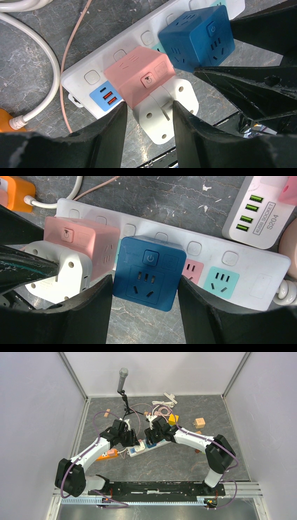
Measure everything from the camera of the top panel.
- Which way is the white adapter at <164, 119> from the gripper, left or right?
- right
